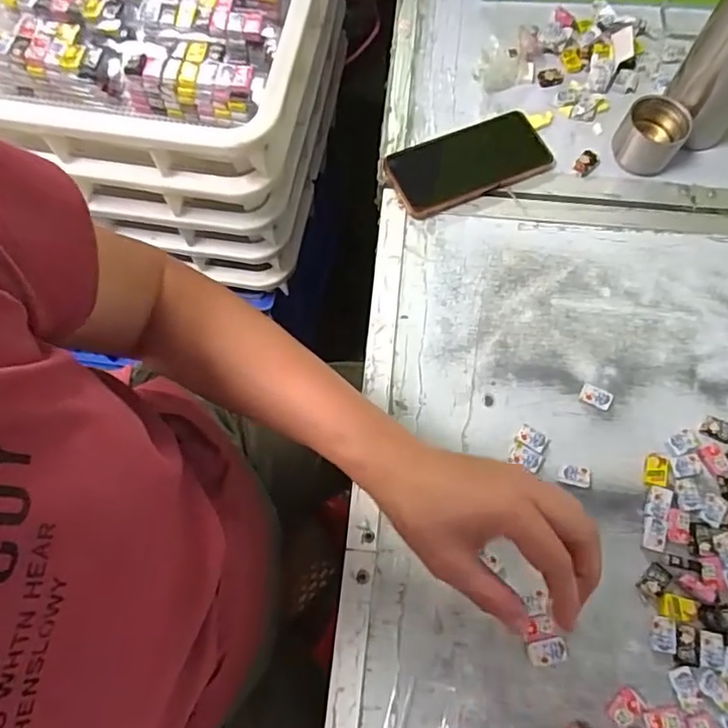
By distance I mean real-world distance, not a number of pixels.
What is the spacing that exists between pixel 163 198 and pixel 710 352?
57.1 cm

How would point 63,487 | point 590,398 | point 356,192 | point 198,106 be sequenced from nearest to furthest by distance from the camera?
1. point 63,487
2. point 590,398
3. point 198,106
4. point 356,192

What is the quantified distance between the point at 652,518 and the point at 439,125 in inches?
17.36

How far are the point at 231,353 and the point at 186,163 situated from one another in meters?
0.303

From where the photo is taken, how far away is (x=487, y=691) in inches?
16.97

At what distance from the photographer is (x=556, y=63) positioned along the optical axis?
638 millimetres

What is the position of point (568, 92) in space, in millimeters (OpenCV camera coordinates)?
(224, -297, 618)

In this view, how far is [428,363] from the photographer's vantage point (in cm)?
52.8

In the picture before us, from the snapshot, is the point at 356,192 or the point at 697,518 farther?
the point at 356,192

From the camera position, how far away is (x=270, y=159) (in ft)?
1.828

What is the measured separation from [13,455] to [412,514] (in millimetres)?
205

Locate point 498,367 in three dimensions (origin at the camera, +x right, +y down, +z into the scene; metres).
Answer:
(0.124, 0.003, 0.523)

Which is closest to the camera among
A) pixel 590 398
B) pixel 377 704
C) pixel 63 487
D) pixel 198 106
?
pixel 63 487

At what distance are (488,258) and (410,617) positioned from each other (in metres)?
0.334

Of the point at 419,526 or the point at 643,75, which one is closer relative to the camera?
the point at 419,526

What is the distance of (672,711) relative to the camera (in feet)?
1.368

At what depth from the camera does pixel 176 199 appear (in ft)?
2.046

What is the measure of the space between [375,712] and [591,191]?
51.7cm

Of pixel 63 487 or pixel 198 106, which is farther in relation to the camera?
pixel 198 106

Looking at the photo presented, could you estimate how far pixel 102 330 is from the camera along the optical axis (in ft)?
1.227

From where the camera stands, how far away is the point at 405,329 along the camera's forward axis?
21.21 inches

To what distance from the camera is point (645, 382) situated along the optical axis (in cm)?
51.4

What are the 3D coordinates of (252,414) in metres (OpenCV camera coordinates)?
(-0.075, 0.034, 0.390)
